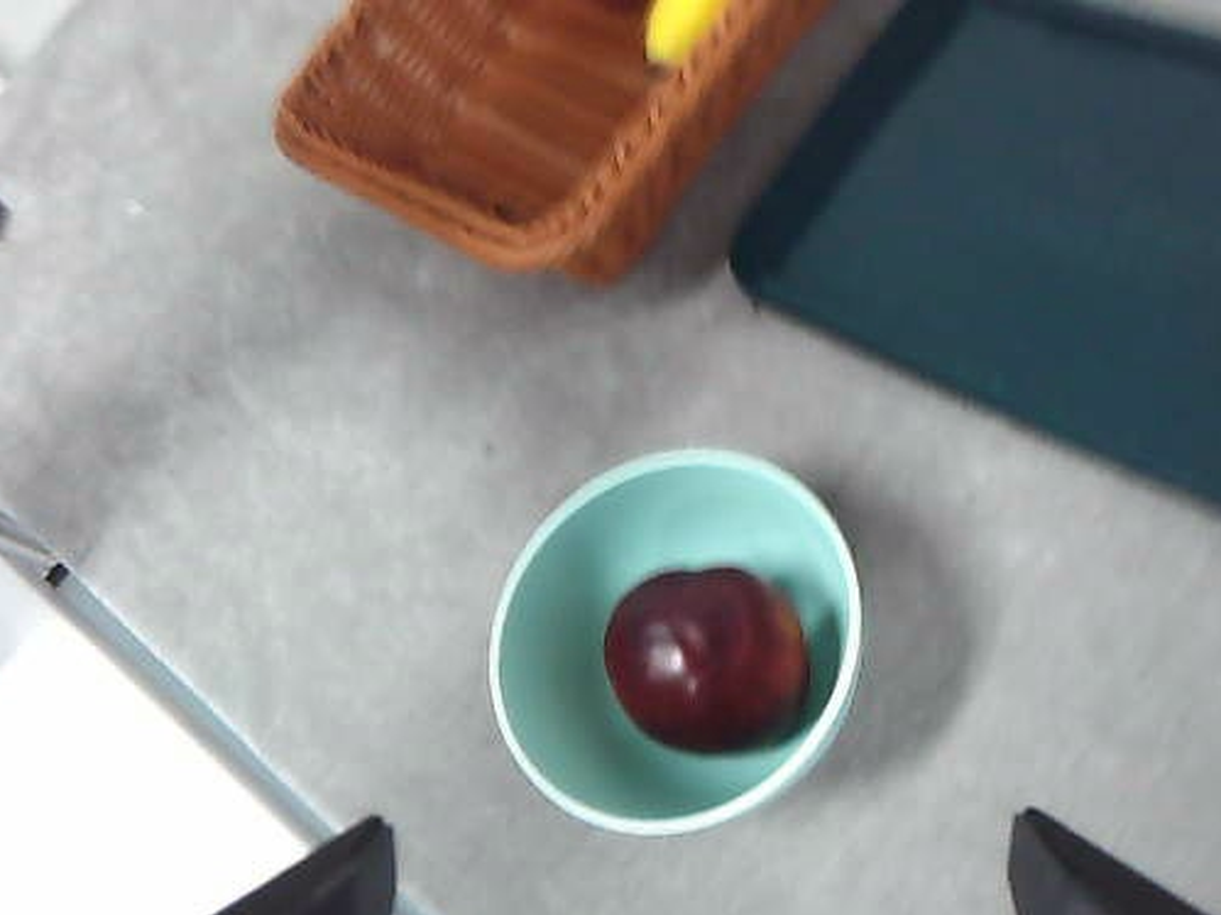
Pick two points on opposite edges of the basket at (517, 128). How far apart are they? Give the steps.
True span ≈ 18.8 cm
Edges: (277, 140), (718, 140)
Span in the image = 718 - 277 = 441 px
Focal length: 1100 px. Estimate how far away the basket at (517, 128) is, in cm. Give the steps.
Depth = focal length · true span / span in the image = 1100 · 18.8 / 441 = 46.9 cm
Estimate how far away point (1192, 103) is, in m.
0.386
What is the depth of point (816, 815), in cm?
35.2
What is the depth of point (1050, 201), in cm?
39.3
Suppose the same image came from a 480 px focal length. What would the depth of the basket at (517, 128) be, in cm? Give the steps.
Depth = focal length · true span / span in the image = 480 · 18.8 / 441 = 20.5 cm
